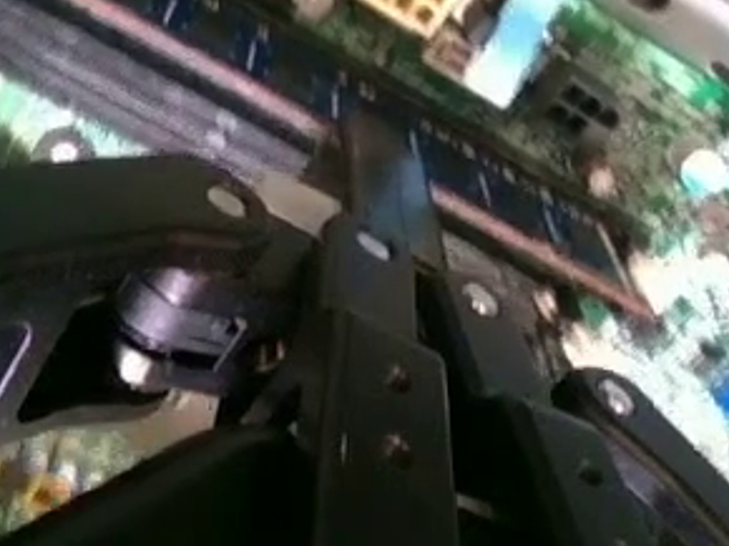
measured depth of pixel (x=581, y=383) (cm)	11.8
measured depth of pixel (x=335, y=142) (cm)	15.4
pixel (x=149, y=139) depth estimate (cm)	19.0
